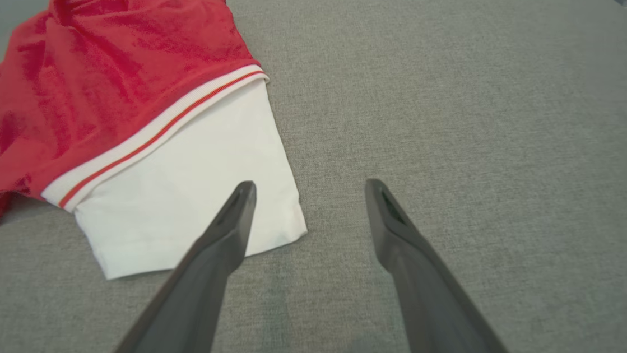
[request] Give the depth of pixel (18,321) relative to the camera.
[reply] I'd estimate 134 mm.
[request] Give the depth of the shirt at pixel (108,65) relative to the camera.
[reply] I'd estimate 179 mm.
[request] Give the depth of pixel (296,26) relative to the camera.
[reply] I'd estimate 239 mm.
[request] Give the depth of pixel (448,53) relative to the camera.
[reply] I'd estimate 215 mm.
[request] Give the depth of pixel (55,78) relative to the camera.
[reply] I'd estimate 168 mm.
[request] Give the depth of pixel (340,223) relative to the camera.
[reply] I'd estimate 153 mm.
